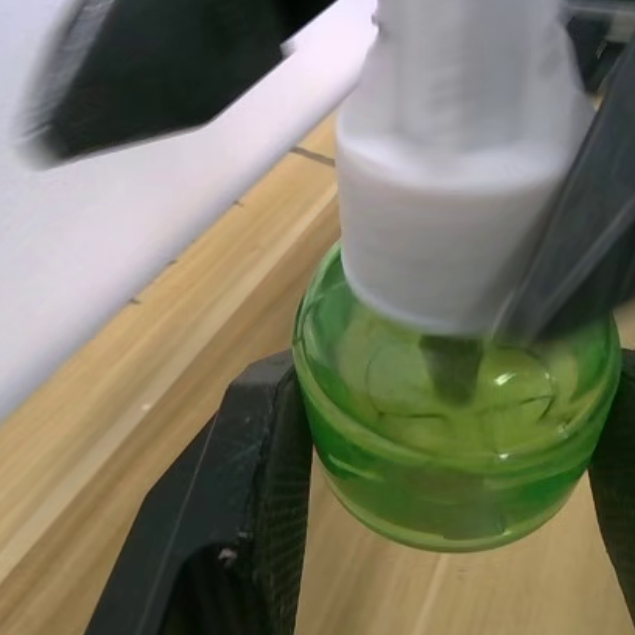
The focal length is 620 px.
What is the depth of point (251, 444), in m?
0.067
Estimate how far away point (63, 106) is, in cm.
6.7
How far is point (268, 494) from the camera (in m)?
0.064
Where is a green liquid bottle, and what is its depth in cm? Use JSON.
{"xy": [456, 425], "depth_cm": 6.8}
